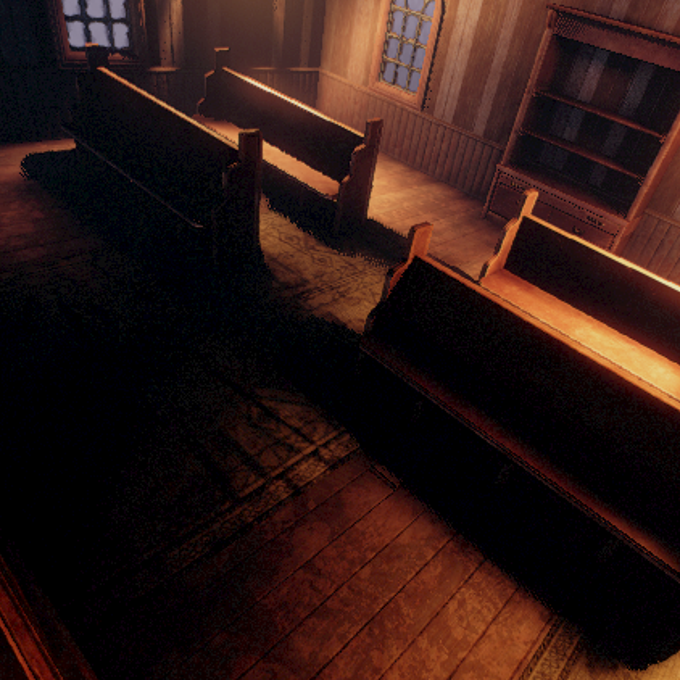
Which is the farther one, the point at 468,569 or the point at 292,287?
the point at 292,287

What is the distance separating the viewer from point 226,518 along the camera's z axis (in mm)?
3170

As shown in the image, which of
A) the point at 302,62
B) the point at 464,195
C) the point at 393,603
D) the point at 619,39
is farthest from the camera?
the point at 302,62

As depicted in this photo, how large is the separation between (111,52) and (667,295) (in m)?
7.55

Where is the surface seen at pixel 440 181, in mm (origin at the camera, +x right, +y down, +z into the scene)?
(1736, -2636, 8756)

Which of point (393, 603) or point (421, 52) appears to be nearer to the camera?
point (393, 603)

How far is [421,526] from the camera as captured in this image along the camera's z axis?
3306 mm

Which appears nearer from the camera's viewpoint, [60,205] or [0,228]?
[0,228]

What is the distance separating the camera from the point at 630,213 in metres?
6.26

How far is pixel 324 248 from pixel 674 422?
4176mm

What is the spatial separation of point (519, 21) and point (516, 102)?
962 mm

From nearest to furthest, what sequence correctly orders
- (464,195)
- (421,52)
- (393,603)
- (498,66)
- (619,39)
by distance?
(393,603) → (619,39) → (498,66) → (464,195) → (421,52)

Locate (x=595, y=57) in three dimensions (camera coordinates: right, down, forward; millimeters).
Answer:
(3259, -3554, 6528)

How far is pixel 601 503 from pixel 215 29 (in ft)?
27.9

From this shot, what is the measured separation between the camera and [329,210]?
7052 millimetres

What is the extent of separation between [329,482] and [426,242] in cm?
194

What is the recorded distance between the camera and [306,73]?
9774 mm

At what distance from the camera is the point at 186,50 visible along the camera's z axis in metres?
8.18

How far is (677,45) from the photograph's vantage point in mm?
5500

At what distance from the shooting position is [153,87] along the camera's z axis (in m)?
8.10

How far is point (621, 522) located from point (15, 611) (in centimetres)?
297

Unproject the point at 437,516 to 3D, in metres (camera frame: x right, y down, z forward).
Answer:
(0.67, 1.21, 3.38)

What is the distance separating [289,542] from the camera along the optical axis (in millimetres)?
3112
